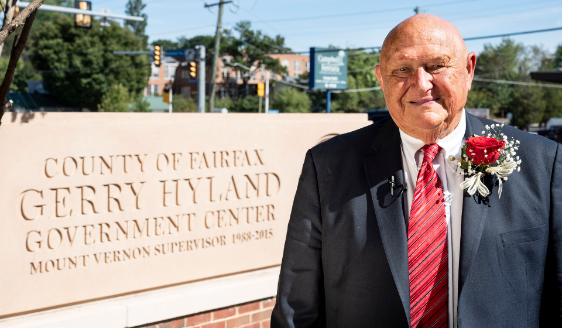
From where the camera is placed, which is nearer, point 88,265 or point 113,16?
point 88,265

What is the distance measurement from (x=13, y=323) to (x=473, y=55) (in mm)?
3233

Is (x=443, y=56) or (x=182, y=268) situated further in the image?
(x=182, y=268)

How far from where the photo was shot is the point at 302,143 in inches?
185

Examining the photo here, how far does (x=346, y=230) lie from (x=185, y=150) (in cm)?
251

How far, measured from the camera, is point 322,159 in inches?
73.3

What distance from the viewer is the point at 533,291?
5.56 feet

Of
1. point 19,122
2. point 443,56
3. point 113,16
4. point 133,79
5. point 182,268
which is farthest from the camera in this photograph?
point 133,79

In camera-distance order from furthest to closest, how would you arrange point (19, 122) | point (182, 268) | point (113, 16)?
point (113, 16) → point (182, 268) → point (19, 122)

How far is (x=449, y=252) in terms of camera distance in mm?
1711

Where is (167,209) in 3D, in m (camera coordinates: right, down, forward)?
(-0.92, 0.37, 3.96)

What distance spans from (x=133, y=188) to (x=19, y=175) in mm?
790

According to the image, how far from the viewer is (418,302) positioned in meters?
1.69

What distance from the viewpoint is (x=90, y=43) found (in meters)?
50.0

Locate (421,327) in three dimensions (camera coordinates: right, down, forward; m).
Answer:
(0.49, 0.57, 1.71)

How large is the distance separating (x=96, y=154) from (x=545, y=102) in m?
66.7

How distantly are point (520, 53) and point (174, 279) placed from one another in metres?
83.2

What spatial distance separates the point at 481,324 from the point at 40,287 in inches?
118

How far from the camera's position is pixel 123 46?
5166 cm

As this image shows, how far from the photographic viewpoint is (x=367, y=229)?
173 cm

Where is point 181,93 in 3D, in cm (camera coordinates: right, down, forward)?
(-1547, -1100, 7688)

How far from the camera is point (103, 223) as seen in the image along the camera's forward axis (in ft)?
12.1
